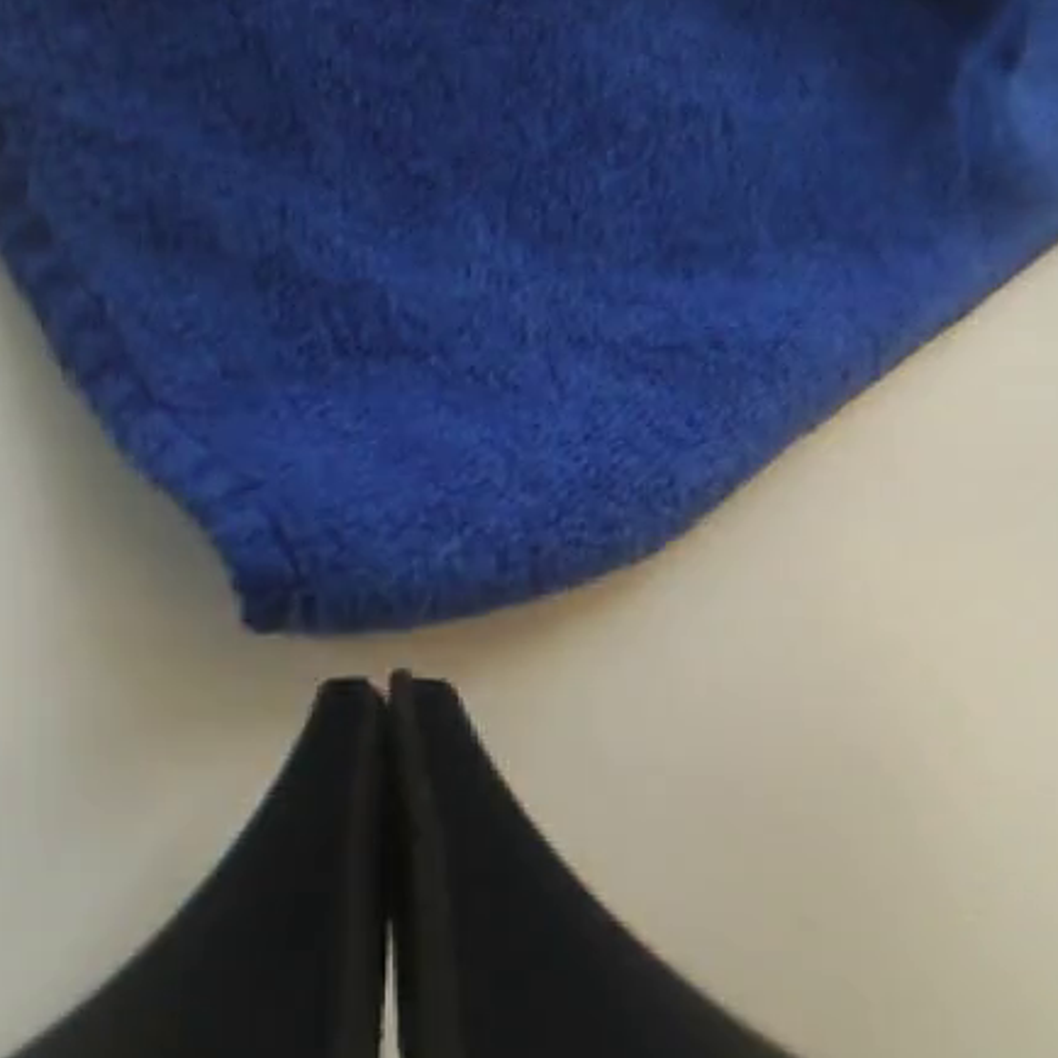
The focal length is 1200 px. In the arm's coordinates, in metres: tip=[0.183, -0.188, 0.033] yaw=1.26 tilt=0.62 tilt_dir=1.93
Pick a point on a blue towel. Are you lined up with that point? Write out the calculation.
Blue towel: at (447, 244)
Spot straight below the gripper: (308, 732)
Error right in the picture ≈ 0.018 m
Error up in the picture ≈ 0.056 m
Picture right, in the arm's axes = (cos(yaw), sin(yaw)) = (cos(1.26), sin(1.26)) = (0.306, 0.952)
Picture up, in the arm's axes = (-sin(yaw), cos(yaw)) = (-0.952, 0.306)
Move = error right · picture right + error up · picture up = 0.018 · (0.306, 0.952) + 0.056 · (-0.952, 0.306) = (-0.048, 0.034) m
Goal = tip + move = (0.183, -0.188) + (-0.048, 0.034) = (0.135, -0.154) m
Distance to move = √((-0.048)² + 0.034²) = 0.059 m
Lined up (within 0.02 m)? 0.059 ≥ 0.02, so no
